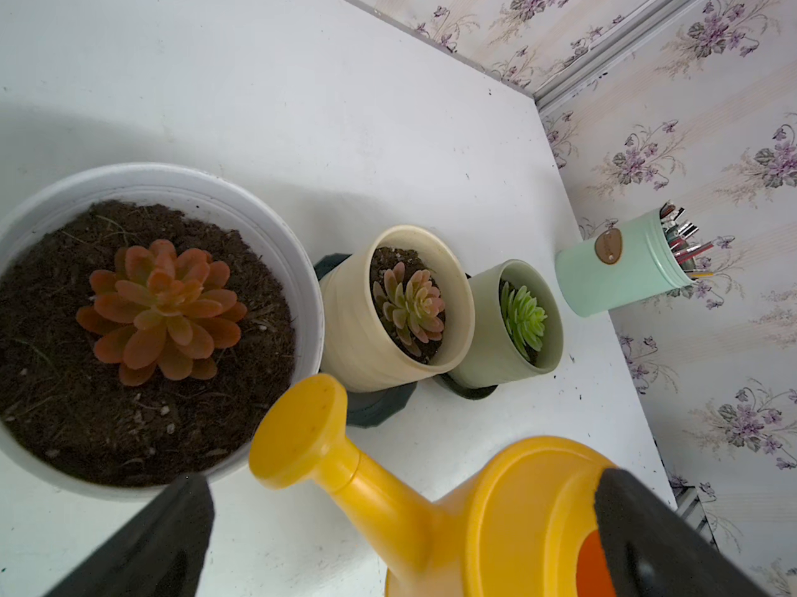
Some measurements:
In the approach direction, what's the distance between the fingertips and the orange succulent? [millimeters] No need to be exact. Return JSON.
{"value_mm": 83}

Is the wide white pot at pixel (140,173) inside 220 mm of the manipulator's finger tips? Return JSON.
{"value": true}

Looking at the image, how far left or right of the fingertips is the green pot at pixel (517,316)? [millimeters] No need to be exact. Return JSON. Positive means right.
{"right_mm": 101}

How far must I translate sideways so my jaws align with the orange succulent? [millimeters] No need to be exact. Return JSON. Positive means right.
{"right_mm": -101}

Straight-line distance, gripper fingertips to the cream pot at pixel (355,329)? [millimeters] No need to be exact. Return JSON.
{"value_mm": 182}

